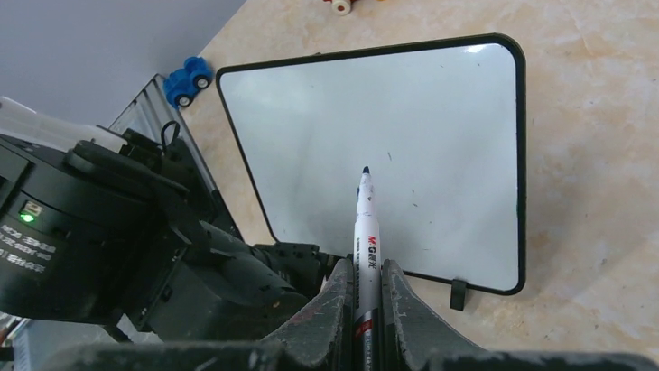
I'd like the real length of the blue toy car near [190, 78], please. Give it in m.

Best guess, 0.095 m.

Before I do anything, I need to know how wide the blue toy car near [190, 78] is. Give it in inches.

About 2.0 in across.

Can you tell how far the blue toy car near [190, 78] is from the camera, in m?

Roughly 0.669 m from the viewpoint.

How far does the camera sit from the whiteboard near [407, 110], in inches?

11.2 in or so.

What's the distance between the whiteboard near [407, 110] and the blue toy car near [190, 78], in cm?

My estimate is 54.5 cm.

